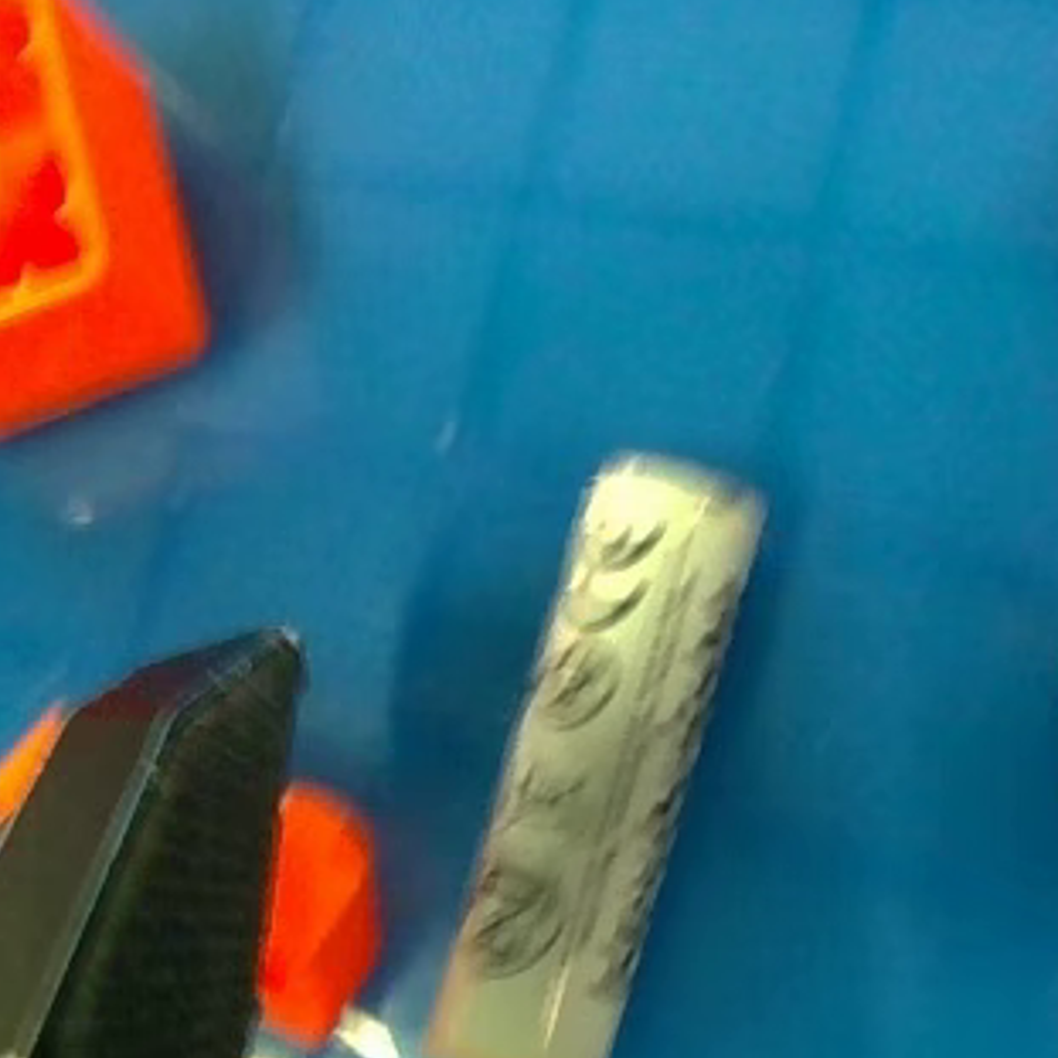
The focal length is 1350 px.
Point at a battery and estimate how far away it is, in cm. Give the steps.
Position in the image: (590, 790)
Opposite edges: (509, 758), (679, 807)
Apparent size = sqrt((679 - 509)^2 + (807 - 758)^2) = 177 px
Actual size ≈ 1.4 cm
Distance from the camera = focal length * actual size / apparent size = 1350 * 1.4 / 177 = 10.7 cm
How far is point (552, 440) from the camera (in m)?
0.123
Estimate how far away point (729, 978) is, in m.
0.111
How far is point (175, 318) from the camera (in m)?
0.126
